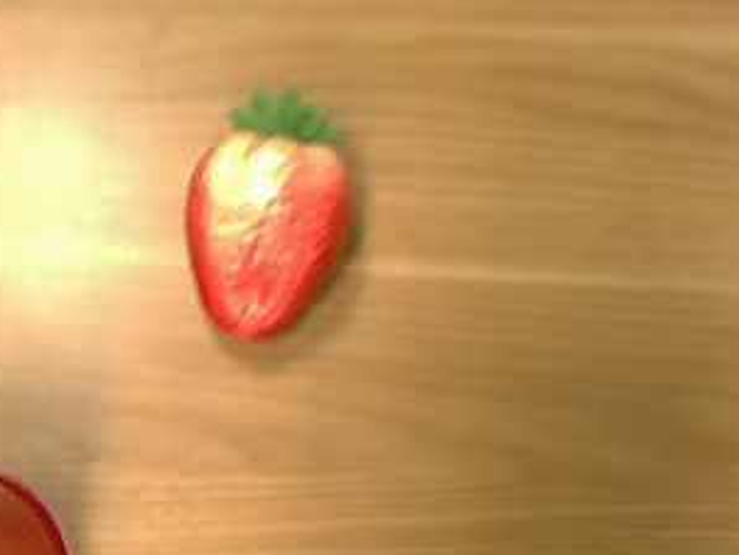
Of the spot at pixel (325, 72) and the spot at pixel (209, 529), the more distant from the viewpoint is the spot at pixel (325, 72).
The range from the camera to the spot at pixel (533, 509) is 14 inches.
The distance from the spot at pixel (94, 128) to the spot at pixel (632, 541) is 10 inches.
Looking through the camera, the spot at pixel (654, 217) is about 16 inches away.
The spot at pixel (632, 541) appears at a camera distance of 14 inches.
The depth of the spot at pixel (94, 128) is 15 inches.
The straight-line distance between the spot at pixel (209, 529) and the spot at pixel (533, 509) is 5 inches.
